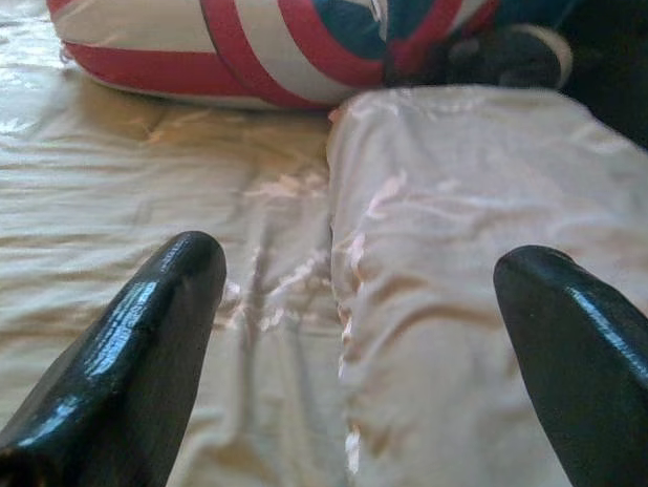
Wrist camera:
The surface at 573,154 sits 18.9 in from the camera.
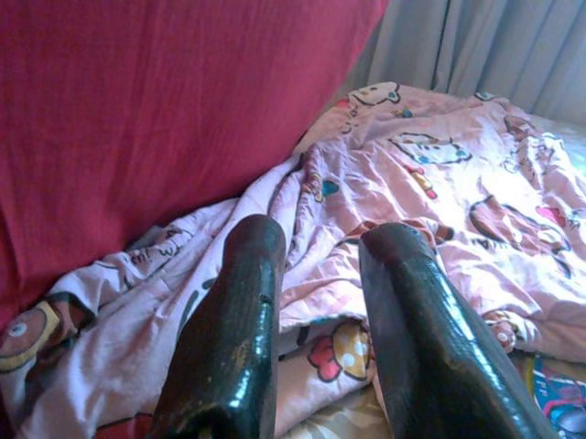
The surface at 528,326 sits 17.1 in from the camera.
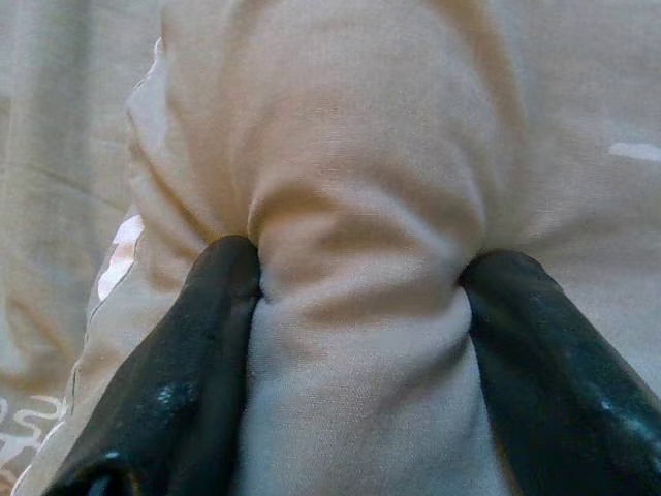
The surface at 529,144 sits 3.5 in from the camera.
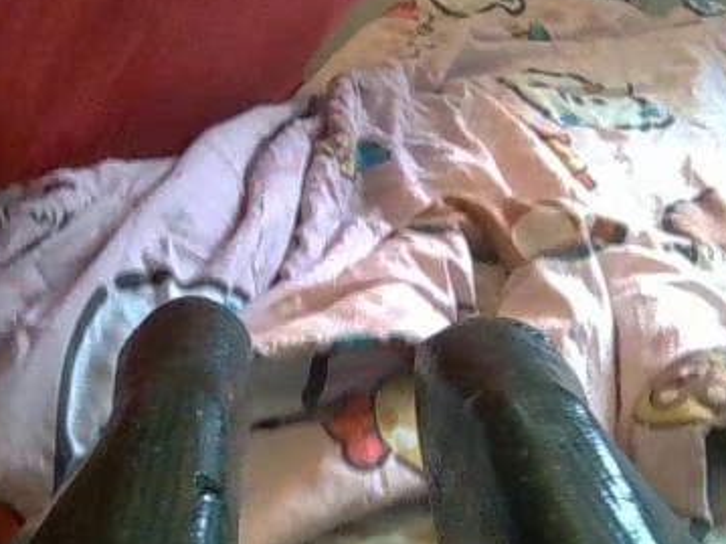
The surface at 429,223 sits 22.1 in from the camera.
